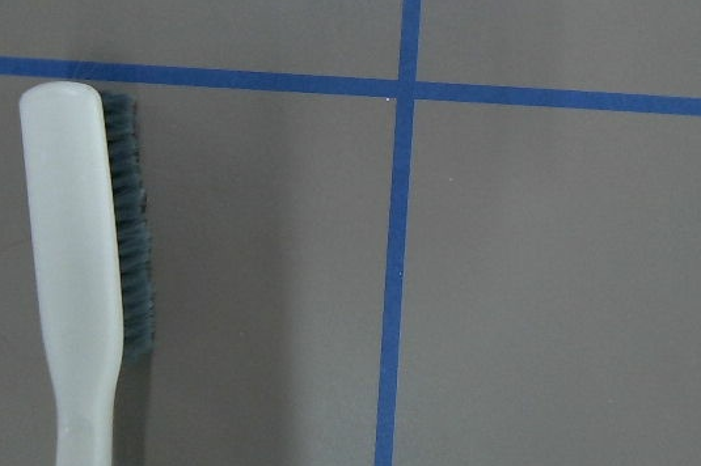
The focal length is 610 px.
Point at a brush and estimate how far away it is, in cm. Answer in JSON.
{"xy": [85, 197], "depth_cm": 28.6}
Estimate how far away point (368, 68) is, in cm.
33.3
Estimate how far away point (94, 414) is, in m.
0.28
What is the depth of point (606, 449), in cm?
34.1
